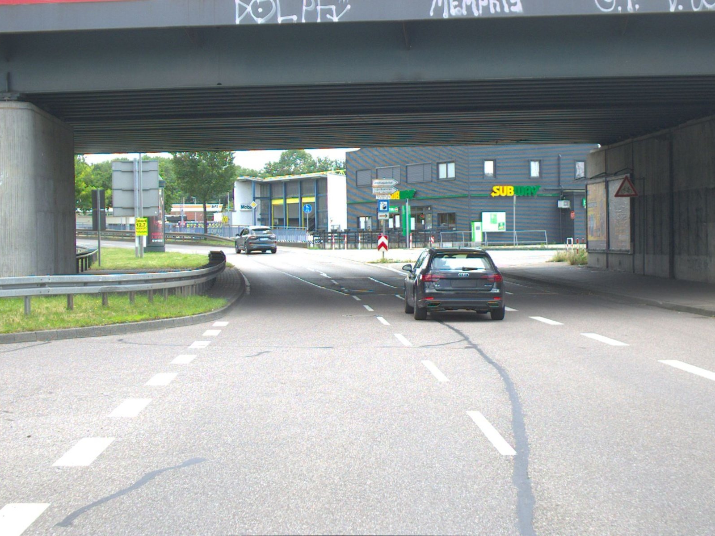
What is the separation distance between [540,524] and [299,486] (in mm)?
1901

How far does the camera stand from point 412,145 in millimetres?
60271

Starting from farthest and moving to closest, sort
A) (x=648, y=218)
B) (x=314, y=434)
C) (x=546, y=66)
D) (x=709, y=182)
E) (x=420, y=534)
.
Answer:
(x=648, y=218) → (x=709, y=182) → (x=546, y=66) → (x=314, y=434) → (x=420, y=534)

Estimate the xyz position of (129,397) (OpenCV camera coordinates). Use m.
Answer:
(-2.30, 1.30, 15.46)

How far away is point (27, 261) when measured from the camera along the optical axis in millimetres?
36634

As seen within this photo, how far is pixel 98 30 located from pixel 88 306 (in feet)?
28.6

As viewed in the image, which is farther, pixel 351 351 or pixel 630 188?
pixel 630 188

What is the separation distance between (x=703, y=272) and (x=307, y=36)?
1655 cm

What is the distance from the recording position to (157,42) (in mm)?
37077

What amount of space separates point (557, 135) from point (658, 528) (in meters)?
47.7

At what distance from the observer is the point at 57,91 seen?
37.3 metres

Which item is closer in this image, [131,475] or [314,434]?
[131,475]

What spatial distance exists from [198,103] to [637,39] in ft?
39.2

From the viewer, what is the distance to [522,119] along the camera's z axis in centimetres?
4830

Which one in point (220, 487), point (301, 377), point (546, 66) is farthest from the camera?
point (546, 66)

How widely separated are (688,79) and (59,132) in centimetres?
1581

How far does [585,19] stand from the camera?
3395cm

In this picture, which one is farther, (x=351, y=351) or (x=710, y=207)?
(x=710, y=207)

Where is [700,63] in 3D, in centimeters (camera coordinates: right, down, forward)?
(798, -475, 3581)

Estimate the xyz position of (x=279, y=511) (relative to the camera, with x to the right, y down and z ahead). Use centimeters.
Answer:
(-45, 140, 885)

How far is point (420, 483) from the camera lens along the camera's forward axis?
9.95 meters

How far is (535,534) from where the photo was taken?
825cm

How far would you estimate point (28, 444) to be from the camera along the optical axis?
38.7ft
